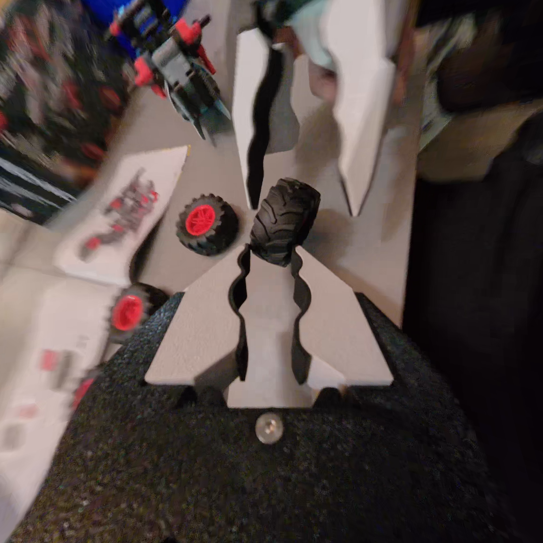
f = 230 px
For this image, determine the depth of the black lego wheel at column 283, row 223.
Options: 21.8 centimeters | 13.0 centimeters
13.0 centimeters
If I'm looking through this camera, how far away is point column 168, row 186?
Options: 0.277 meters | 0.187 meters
0.277 meters
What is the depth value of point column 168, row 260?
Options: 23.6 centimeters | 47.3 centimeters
23.6 centimeters
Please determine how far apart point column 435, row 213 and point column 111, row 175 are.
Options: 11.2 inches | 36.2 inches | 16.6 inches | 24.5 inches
16.6 inches
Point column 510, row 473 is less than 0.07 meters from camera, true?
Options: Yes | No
No
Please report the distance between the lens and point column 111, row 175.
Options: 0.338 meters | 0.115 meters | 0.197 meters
0.338 meters
